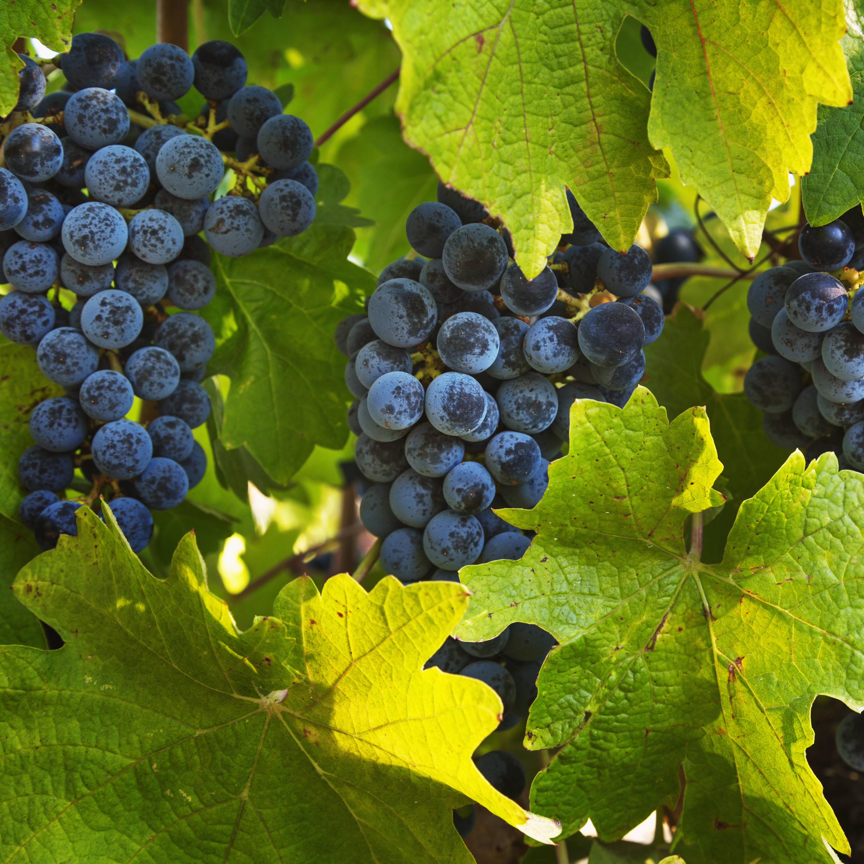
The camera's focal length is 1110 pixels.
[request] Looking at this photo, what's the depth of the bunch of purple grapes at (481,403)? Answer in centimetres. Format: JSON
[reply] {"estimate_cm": 25.0}
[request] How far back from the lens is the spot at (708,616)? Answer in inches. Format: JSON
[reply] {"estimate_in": 10.0}
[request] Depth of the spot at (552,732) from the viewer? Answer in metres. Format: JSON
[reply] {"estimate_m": 0.242}
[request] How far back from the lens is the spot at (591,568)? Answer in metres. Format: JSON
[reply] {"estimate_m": 0.252}
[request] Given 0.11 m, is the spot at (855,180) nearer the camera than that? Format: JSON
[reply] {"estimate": false}
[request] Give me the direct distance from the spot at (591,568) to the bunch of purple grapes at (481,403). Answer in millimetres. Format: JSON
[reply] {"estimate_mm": 45}
